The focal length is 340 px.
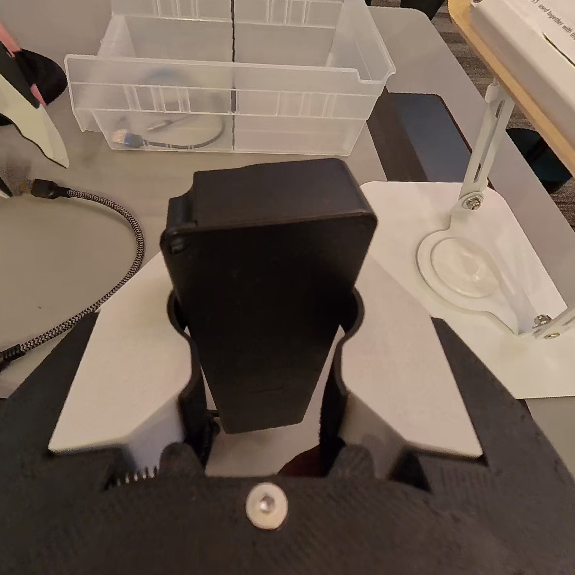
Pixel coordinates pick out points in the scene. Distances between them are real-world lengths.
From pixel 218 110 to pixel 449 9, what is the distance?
0.200 m

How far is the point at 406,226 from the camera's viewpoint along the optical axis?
343 mm

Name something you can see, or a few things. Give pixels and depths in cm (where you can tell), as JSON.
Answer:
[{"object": "white stand", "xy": [483, 279], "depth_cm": 31.4}, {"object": "clear plastic bin", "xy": [228, 73]}]

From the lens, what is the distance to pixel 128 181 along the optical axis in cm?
33.1

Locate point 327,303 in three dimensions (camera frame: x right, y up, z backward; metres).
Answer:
(0.010, -0.004, -0.093)

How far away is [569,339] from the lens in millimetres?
303

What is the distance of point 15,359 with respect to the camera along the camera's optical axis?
23.3cm

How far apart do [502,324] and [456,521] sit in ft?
0.965

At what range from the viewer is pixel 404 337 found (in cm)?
8.8

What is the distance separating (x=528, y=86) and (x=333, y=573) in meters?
0.239

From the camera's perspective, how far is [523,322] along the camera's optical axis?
301 mm

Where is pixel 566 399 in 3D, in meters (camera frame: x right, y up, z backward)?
(0.212, -0.084, -0.281)

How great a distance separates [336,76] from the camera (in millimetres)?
294

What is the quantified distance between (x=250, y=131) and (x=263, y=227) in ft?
1.043

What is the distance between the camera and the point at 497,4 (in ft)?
0.650
